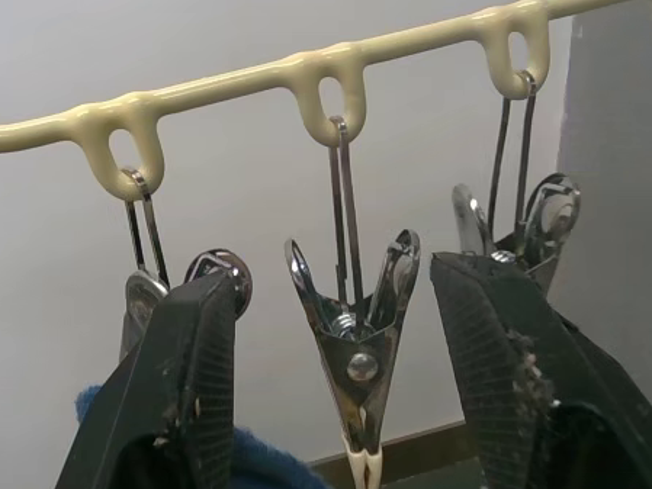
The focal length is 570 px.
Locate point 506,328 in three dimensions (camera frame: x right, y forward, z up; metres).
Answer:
(0.023, 0.075, -0.011)

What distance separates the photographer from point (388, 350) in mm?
148

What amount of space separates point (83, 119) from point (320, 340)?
0.265 ft

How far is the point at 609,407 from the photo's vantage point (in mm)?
65

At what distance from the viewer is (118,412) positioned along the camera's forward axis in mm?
65

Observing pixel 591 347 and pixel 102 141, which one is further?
pixel 102 141

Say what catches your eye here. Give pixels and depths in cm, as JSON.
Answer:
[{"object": "empty metal clip", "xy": [356, 370], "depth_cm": 14.6}]

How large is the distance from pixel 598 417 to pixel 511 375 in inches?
0.41

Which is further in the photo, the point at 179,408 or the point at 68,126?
the point at 68,126

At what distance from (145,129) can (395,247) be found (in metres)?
0.073

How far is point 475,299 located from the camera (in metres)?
0.085

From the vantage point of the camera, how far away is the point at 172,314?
8.0 centimetres

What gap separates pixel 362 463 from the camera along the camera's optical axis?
153 millimetres

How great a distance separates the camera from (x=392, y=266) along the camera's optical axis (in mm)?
148

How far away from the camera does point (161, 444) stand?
0.207 feet

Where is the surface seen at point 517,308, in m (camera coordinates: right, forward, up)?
(0.026, 0.079, -0.009)

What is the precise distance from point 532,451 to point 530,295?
0.074 feet

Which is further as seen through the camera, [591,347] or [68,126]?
[68,126]
